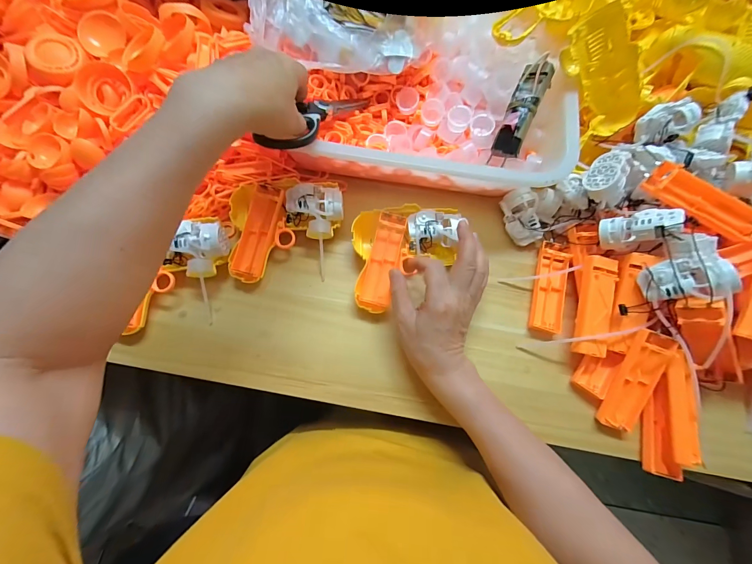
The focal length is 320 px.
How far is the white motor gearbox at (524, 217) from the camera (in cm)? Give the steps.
Endpoints: (514, 189), (527, 245)
Actual size ~ 7.2 cm
Size in the image = sqrt((527 - 514)**2 + (245 - 189)**2) = 57 px
Distance = focal length * actual size / size in the image = 320 * 7.2 / 57 = 40.4 cm
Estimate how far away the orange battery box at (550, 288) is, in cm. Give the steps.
Endpoints: (556, 244), (543, 333)
Actual size ~ 10.8 cm
Size in the image = sqrt((556 - 543)**2 + (333 - 244)**2) = 90 px
Distance = focal length * actual size / size in the image = 320 * 10.8 / 90 = 38.4 cm
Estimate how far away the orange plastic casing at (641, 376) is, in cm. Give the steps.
Endpoints: (661, 335), (609, 427)
Actual size ~ 11.0 cm
Size in the image = sqrt((661 - 609)**2 + (427 - 335)**2) = 106 px
Distance = focal length * actual size / size in the image = 320 * 11.0 / 106 = 33.2 cm
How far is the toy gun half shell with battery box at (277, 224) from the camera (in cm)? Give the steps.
Endpoints: (229, 218), (343, 218)
Actual size ~ 13.5 cm
Size in the image = 343 - 229 = 114 px
Distance = focal length * actual size / size in the image = 320 * 13.5 / 114 = 37.9 cm
